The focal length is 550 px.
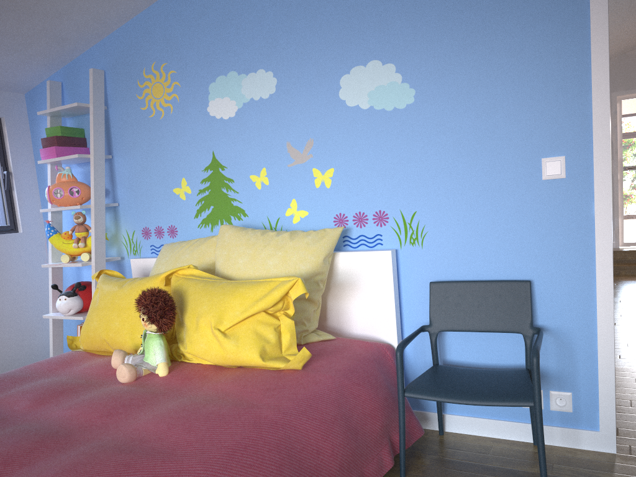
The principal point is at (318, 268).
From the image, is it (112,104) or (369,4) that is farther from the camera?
(112,104)

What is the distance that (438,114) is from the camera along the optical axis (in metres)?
2.21

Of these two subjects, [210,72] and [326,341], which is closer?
[326,341]

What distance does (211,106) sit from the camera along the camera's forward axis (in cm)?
274

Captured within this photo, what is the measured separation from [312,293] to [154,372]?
0.70 m

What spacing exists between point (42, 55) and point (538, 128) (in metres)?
2.59

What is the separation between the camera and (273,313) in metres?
2.05

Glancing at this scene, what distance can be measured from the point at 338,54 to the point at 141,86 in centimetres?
117

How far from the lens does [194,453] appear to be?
1.39 m

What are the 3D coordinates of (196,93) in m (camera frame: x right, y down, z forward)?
(-0.61, -0.88, 2.77)

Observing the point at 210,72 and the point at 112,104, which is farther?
the point at 112,104

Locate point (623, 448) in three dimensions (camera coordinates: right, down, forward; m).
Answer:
(1.17, 0.69, 2.12)

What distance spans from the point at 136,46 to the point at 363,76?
1.34 m

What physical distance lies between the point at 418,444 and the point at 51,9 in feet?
8.54

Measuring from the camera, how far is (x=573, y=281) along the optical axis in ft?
6.79

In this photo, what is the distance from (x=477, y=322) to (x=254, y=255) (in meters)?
0.95

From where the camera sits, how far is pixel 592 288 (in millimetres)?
2040

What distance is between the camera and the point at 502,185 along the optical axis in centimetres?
214

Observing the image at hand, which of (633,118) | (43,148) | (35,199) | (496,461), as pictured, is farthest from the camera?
(633,118)

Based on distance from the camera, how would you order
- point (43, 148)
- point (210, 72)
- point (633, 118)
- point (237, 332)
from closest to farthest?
point (237, 332) < point (210, 72) < point (43, 148) < point (633, 118)

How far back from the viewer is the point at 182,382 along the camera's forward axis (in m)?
1.90

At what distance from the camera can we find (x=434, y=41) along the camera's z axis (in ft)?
7.14

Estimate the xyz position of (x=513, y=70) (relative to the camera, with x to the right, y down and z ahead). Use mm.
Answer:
(730, -741, 2057)
